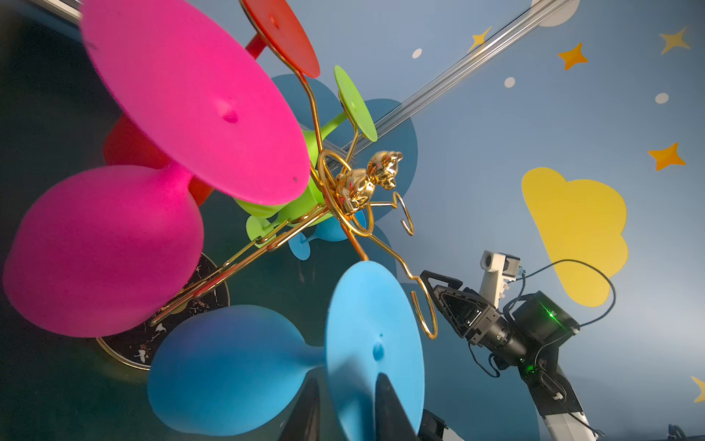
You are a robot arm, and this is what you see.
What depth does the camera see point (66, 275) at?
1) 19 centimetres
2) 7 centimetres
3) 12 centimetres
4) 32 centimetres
3)
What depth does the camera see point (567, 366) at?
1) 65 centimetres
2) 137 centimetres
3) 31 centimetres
1)
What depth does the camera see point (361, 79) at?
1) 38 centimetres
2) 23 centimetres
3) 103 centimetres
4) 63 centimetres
4)
